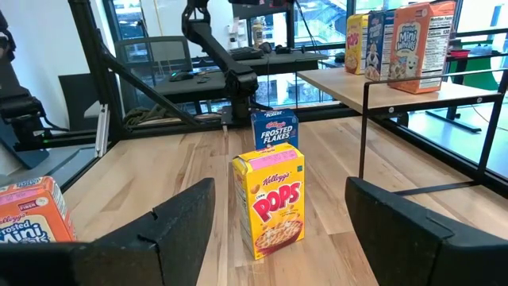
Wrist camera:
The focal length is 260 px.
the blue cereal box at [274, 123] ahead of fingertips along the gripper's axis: 0.313 meters
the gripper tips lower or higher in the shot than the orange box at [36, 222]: Higher
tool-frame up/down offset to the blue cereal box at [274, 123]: Down by 0.062 meters
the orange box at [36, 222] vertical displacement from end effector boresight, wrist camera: Down by 0.110 meters
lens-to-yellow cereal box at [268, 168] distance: 0.271 meters
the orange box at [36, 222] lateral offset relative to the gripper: Left by 0.237 meters
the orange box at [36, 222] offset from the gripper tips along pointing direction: 0.118 meters
